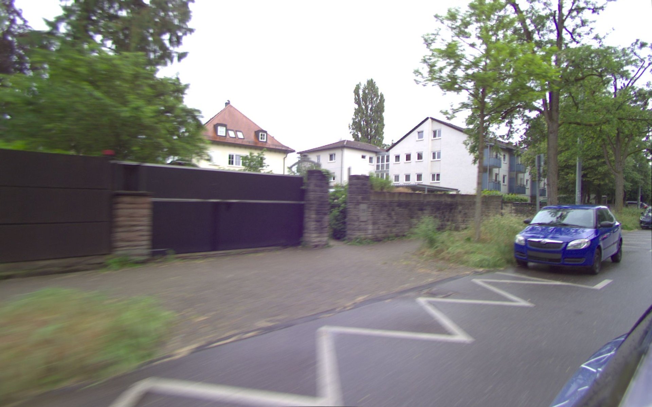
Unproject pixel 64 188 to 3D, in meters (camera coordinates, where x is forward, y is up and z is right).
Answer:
(6.14, 0.19, -4.69)

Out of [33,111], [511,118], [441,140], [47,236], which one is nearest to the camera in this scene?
[47,236]

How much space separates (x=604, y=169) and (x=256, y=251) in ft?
112

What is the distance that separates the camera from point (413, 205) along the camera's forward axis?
13.0 metres

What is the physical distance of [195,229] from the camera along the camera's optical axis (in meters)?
8.17

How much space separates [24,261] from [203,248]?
10.9 ft

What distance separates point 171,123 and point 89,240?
552 cm

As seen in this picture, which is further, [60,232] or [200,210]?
[200,210]

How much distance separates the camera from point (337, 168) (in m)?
48.6

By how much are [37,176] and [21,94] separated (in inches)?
140

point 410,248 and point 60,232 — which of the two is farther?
point 410,248

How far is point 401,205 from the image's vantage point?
12.5m

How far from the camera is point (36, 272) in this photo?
5.89 m

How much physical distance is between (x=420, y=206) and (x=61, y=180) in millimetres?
11256

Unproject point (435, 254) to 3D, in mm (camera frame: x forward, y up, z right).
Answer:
(8896, -1404, 3006)

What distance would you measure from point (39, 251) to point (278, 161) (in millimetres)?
38135

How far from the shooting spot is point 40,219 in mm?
5901

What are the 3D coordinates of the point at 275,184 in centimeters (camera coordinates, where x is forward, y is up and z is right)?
(948, 40, -131)

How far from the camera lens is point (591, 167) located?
30.7m

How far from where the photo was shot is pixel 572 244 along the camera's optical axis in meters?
7.39

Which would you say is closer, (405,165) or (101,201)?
(101,201)

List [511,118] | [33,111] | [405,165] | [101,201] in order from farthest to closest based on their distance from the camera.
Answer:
[405,165], [511,118], [33,111], [101,201]

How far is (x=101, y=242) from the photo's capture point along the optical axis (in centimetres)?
649
